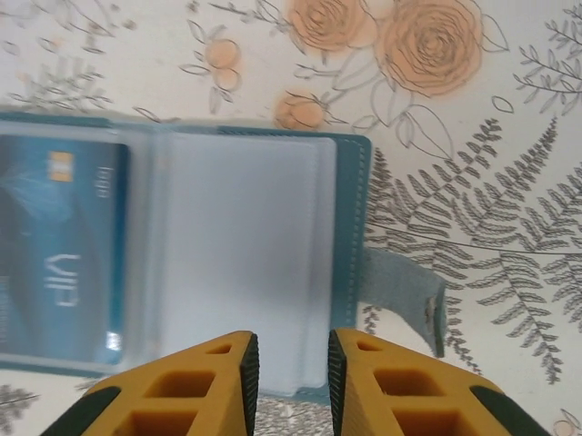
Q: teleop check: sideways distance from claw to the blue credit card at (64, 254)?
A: Roughly 8.9 cm left.
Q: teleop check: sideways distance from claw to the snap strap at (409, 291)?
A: Roughly 4.5 cm right.
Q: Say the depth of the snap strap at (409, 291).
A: 13.7 cm.
